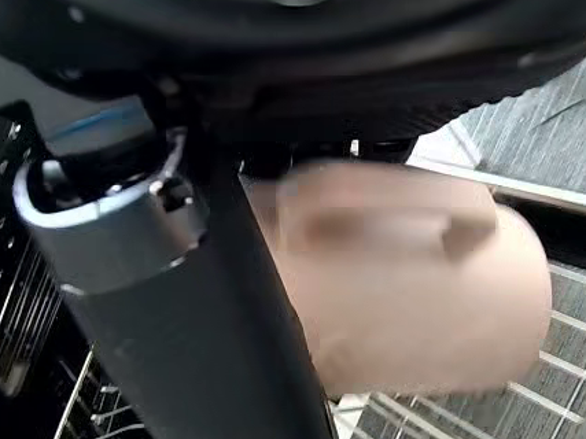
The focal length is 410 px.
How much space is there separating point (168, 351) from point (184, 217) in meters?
0.02

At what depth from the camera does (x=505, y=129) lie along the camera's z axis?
2.196 feet

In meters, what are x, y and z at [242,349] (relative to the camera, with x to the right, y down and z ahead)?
(-0.008, 0.021, 0.066)

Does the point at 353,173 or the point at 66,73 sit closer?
the point at 66,73

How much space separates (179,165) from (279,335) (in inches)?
1.29

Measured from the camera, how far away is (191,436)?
0.07 meters

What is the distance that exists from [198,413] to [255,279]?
25 mm

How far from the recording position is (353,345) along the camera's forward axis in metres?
0.11

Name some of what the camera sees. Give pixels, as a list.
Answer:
- cup [413,277]

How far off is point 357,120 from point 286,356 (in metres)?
0.04

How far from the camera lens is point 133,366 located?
6.2 cm

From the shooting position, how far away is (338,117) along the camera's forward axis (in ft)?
0.22

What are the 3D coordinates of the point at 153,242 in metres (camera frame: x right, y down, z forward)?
(-0.019, 0.003, 0.055)

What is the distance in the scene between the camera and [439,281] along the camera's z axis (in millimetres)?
119

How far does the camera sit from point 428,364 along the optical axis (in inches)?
4.55

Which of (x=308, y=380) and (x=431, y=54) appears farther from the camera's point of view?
(x=308, y=380)

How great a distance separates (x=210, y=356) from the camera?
6.4cm

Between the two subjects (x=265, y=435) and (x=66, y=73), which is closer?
(x=66, y=73)
